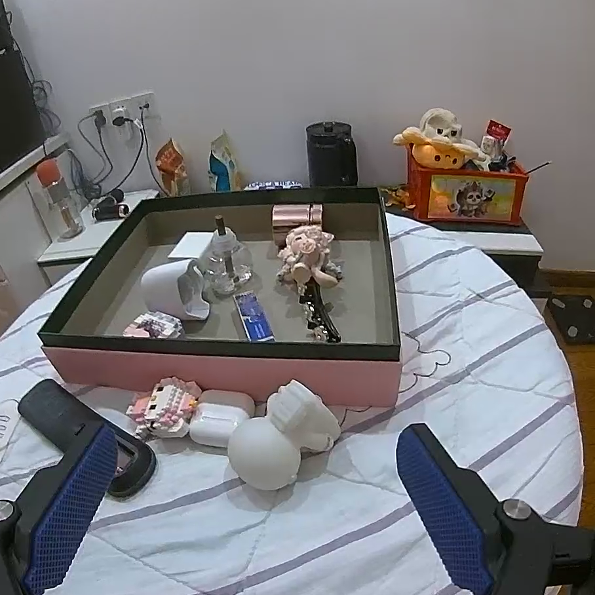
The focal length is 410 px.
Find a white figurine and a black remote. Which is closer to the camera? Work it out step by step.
White figurine: pixel (263, 453), depth ≈ 22.4 cm
Black remote: pixel (49, 409), depth ≈ 29.7 cm
Depths: 22.4 < 29.7
Answer: white figurine
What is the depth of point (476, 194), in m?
0.930
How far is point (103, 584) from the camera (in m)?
0.197
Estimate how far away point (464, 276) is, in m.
0.352
